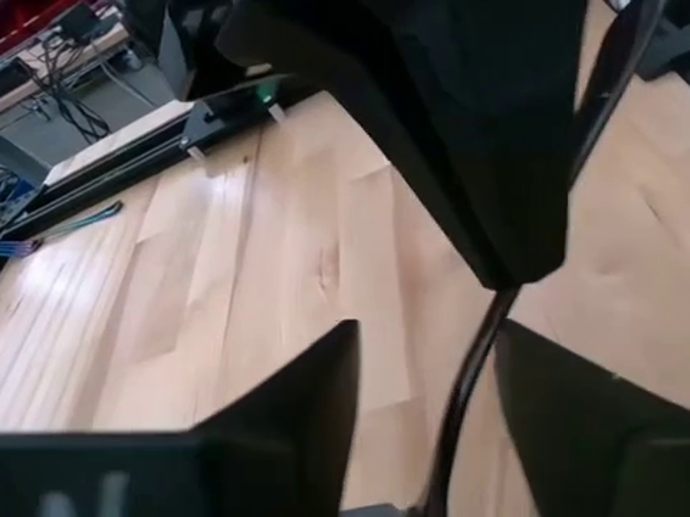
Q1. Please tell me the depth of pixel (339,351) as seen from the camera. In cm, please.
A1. ~8.6 cm

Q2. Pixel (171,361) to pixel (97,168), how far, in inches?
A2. ~15.6 in

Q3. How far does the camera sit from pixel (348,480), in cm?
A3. ~23.0 cm

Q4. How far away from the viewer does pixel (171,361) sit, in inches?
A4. ~13.9 in

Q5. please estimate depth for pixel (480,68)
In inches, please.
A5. ~2.9 in

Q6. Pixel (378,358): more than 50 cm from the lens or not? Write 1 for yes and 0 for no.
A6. 0

